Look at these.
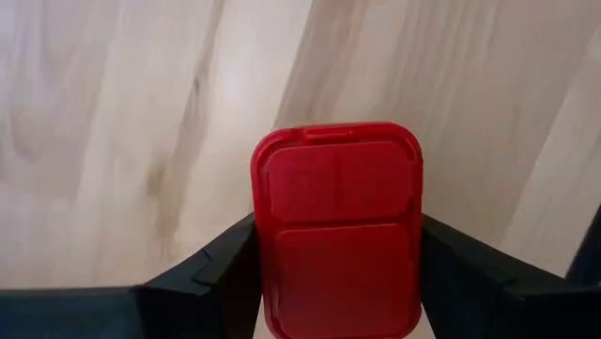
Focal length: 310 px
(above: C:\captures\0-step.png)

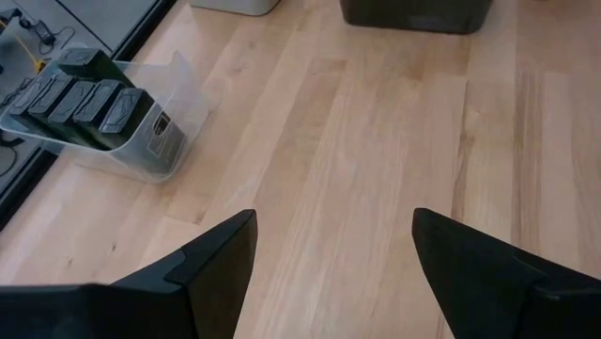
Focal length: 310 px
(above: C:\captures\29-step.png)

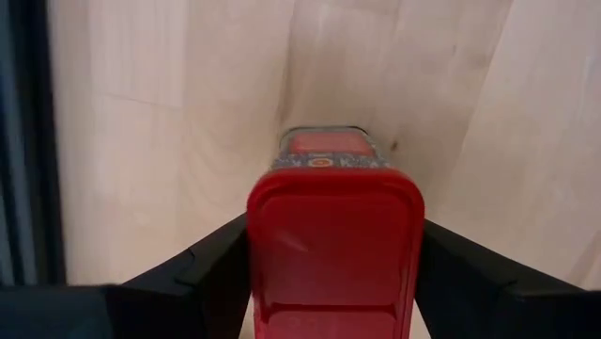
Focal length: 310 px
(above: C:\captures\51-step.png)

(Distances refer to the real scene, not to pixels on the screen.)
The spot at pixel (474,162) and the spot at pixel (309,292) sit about 0.112 m from each other.
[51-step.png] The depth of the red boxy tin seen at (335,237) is 0.078 m.
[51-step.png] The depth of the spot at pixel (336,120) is 0.146 m.
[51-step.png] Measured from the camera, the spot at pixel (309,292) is 0.083 m away.
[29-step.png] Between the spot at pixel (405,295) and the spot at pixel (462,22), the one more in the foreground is the spot at pixel (405,295).
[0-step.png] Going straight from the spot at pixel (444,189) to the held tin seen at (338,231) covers 0.107 m.
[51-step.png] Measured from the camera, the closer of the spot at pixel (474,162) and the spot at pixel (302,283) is the spot at pixel (302,283).
